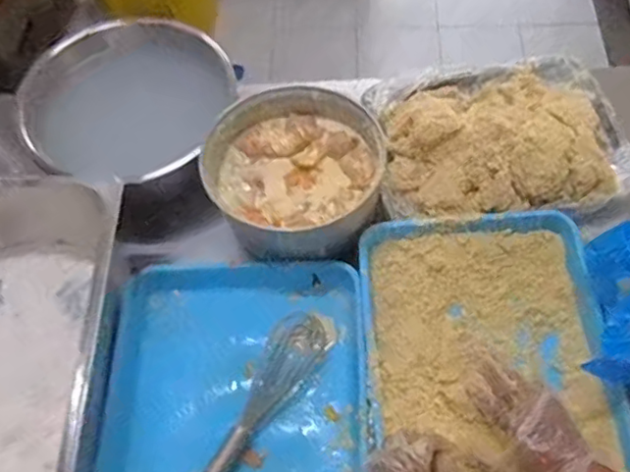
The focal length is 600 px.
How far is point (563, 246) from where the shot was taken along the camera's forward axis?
0.800 meters

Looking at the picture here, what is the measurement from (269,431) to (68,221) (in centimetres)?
48.0

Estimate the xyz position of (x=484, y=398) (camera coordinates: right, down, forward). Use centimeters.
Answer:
(20.3, 19.5, 68.8)

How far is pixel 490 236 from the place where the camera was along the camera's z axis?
32.16 inches

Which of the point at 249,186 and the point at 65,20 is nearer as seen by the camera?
the point at 249,186

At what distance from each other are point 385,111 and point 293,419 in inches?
18.90

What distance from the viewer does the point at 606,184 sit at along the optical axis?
82.8 cm

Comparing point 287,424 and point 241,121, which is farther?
point 241,121

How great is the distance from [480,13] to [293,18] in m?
0.657

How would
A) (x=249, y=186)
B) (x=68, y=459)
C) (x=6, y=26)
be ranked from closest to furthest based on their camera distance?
(x=68, y=459)
(x=249, y=186)
(x=6, y=26)

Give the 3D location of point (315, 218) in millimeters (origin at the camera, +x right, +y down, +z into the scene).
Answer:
(4, -21, 794)

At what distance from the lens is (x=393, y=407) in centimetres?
69.7

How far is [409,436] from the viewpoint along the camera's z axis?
0.637 metres

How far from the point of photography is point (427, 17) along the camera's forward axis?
2.229m

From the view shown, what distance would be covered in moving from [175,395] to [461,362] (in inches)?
14.65

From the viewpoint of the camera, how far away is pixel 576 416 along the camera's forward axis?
0.674 metres

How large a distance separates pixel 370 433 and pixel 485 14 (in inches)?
74.51

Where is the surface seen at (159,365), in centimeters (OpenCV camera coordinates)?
(-19.6, 16.9, 79.7)

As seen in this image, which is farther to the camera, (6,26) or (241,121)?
(6,26)

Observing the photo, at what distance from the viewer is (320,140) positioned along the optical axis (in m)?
0.864

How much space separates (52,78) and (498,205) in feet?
2.022

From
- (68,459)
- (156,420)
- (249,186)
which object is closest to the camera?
(68,459)

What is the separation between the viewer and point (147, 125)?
94.2cm
